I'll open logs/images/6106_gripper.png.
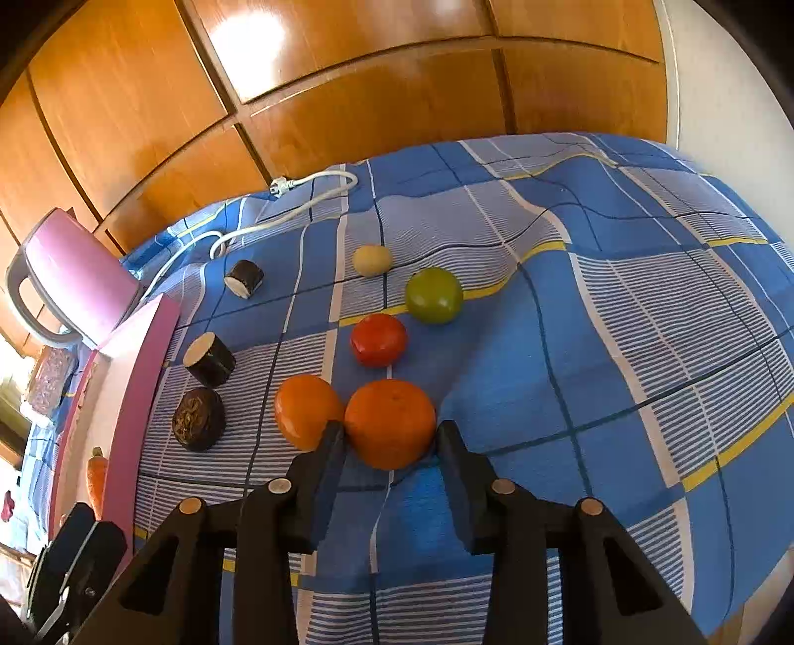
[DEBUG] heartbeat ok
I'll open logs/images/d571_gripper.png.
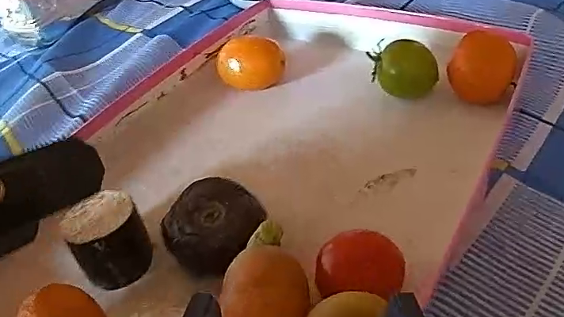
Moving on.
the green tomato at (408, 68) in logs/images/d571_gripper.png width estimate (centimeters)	3.4
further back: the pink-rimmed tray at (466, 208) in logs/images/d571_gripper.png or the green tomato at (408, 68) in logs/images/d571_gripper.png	green tomato
